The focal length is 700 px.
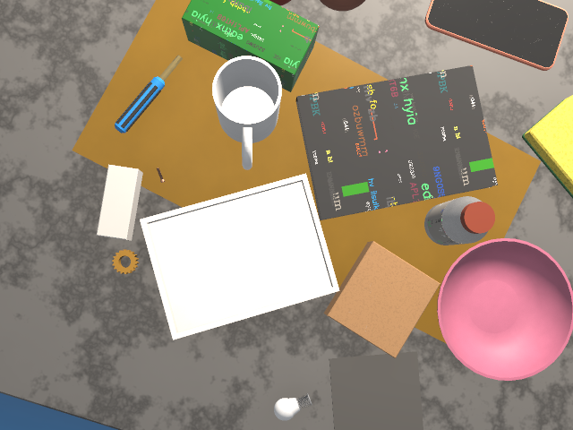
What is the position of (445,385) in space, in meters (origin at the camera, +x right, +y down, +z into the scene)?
(0.176, 0.189, 0.763)

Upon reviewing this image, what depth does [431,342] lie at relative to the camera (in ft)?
2.512

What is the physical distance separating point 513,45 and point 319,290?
0.356 meters

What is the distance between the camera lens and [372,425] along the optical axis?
754 millimetres

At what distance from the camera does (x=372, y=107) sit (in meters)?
0.757

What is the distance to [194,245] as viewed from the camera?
2.479ft

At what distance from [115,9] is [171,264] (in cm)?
28.8

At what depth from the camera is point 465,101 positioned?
762 mm

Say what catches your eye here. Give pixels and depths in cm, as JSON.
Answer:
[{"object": "screwdriver", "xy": [144, 98], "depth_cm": 75.1}, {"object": "box", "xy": [382, 298], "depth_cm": 72.4}, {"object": "mug", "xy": [247, 100], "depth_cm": 76.8}, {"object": "tray", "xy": [239, 255], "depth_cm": 75.7}]

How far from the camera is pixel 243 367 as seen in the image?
755 millimetres

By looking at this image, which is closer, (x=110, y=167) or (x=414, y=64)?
(x=110, y=167)

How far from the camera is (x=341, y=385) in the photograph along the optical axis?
0.756 meters

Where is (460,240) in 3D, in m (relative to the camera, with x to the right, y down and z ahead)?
(0.173, 0.025, 0.684)

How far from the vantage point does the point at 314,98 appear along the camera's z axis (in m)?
0.755

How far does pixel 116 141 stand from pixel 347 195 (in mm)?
257

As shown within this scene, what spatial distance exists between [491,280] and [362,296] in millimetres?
155
